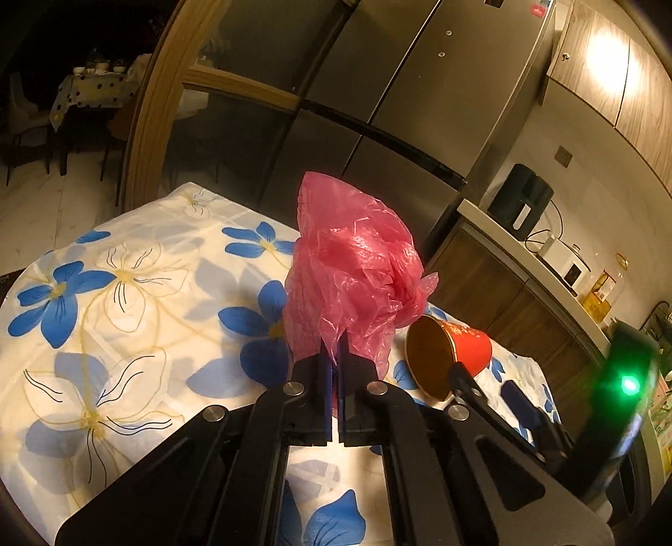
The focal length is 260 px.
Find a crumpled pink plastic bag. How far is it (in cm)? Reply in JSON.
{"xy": [357, 273], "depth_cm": 11.9}
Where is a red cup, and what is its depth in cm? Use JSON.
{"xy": [450, 357], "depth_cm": 20.3}
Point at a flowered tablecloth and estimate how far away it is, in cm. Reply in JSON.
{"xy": [126, 303], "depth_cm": 14.2}
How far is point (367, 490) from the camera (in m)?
0.123
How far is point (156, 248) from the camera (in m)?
0.199
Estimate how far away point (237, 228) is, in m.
0.294
